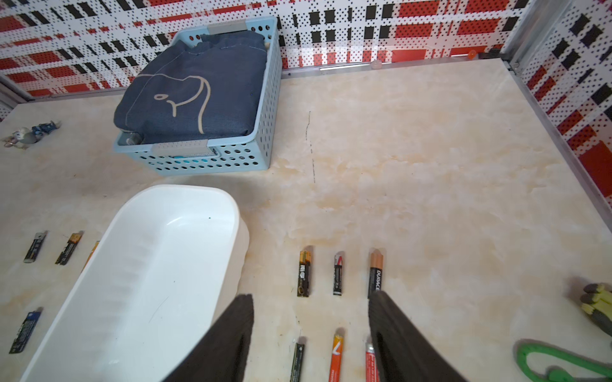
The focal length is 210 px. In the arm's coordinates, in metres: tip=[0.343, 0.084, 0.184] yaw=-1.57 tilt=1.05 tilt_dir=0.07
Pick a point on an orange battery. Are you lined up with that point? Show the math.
Orange battery: pixel (338, 340)
Spot straight below the gripper: (328, 328)
Error right in the image: about 0.011 m
Error up in the image: about -0.010 m
Image right, in the arm's axes = (cos(yaw), sin(yaw)) = (cos(-1.57), sin(-1.57)) = (0.001, -1.000)
Image up, in the arm's axes = (-sin(yaw), cos(yaw)) = (1.000, 0.001)
Move = error right * image right + error up * image up = 0.011 * (0.001, -1.000) + (-0.010) * (1.000, 0.001) = (-0.010, -0.011) m
Goal = tip + move = (0.343, 0.084) + (-0.010, -0.011) = (0.333, 0.073) m
Length of the move = sqrt((-0.010)^2 + (-0.011)^2) = 0.015 m
Lined up (within 0.02 m)? 0.015 < 0.02, so yes
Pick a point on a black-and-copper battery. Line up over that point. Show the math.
Black-and-copper battery: pixel (64, 256)
Spot straight below the gripper: (328, 328)
Error right in the image: about -0.381 m
Error up in the image: about 0.081 m
Image right, in the arm's axes = (cos(yaw), sin(yaw)) = (cos(-1.57), sin(-1.57)) = (0.001, -1.000)
Image up, in the arm's axes = (-sin(yaw), cos(yaw)) = (1.000, 0.001)
Move = error right * image right + error up * image up = -0.381 * (0.001, -1.000) + 0.081 * (1.000, 0.001) = (0.081, 0.381) m
Goal = tip + move = (0.343, 0.084) + (0.081, 0.381) = (0.424, 0.465) m
Length of the move = sqrt(0.081^2 + 0.381^2) = 0.390 m
Lined up to begin with (within 0.02 m)? 0.390 >= 0.02, so no
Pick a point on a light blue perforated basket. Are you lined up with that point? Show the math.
Light blue perforated basket: pixel (239, 153)
Spot straight below the gripper: (328, 328)
Error right in the image: about -0.117 m
Error up in the image: about 0.198 m
Image right, in the arm's axes = (cos(yaw), sin(yaw)) = (cos(-1.57), sin(-1.57)) = (0.001, -1.000)
Image up, in the arm's axes = (-sin(yaw), cos(yaw)) = (1.000, 0.001)
Move = error right * image right + error up * image up = -0.117 * (0.001, -1.000) + 0.198 * (1.000, 0.001) = (0.198, 0.117) m
Goal = tip + move = (0.343, 0.084) + (0.198, 0.117) = (0.541, 0.201) m
Length of the move = sqrt(0.198^2 + 0.117^2) = 0.230 m
Lined up (within 0.02 m)? 0.230 >= 0.02, so no
